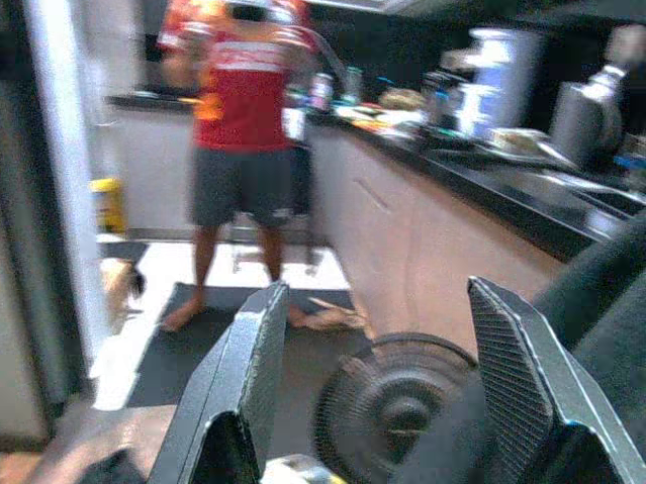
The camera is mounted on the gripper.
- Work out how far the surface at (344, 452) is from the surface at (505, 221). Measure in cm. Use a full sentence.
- The vector from the surface at (344, 452) to the surface at (505, 221) has a length of 55.7 cm.
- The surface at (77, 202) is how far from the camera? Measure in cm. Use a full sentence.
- The distance from the camera to the surface at (77, 202) is 105.1 cm.
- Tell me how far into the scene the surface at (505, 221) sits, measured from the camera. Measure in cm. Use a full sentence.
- The depth of the surface at (505, 221) is 86.3 cm.
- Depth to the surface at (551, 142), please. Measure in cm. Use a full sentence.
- The surface at (551, 142) sits 118.2 cm from the camera.
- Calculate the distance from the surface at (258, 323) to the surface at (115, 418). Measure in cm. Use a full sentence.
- The distance separating the surface at (258, 323) and the surface at (115, 418) is roughly 125.4 cm.
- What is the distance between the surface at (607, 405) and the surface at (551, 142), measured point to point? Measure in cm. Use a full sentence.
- In the real scene, the surface at (607, 405) and the surface at (551, 142) are separated by 131.0 cm, point to point.
